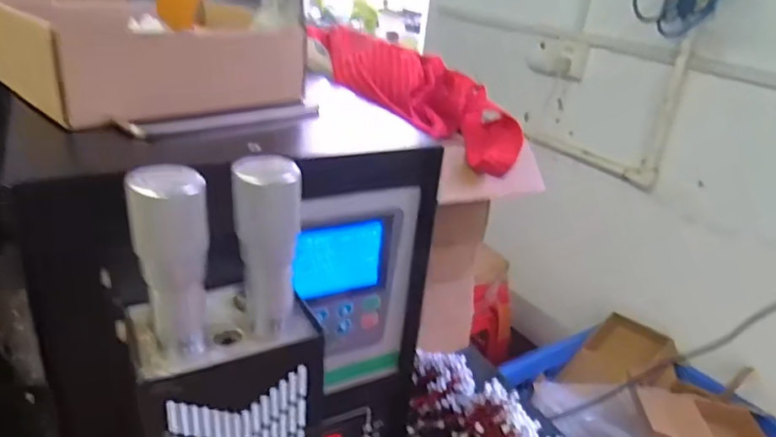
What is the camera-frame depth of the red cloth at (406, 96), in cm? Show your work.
Edges: (310, 25), (517, 158)
True size parallel to the image plane ~ 22.9 cm
Apparent size = sqrt((517 - 310)**2 + (158 - 25)**2) = 246 px
Focal length ~ 550 px
Distance = focal length * true size / apparent size = 550 * 22.9 / 246 = 51.2 cm
